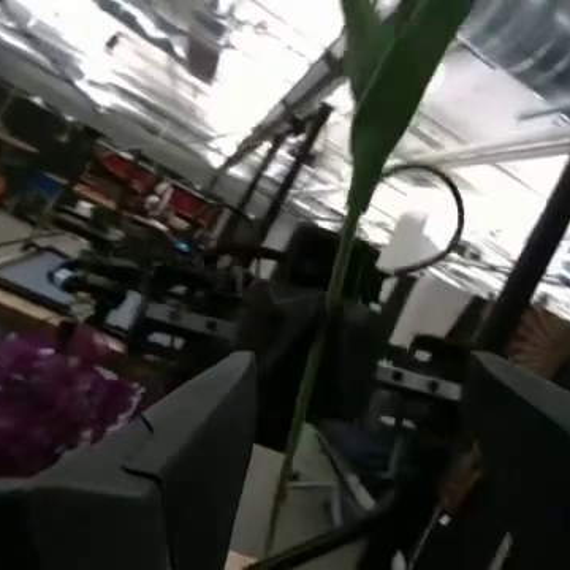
**Along the direction of approach, how far does the green stem at pixel (317, 342) lie ahead of the tips? In inches, please.**
around 3.3 inches

**can u tell if the green stem at pixel (317, 342) is left or right of gripper**
left

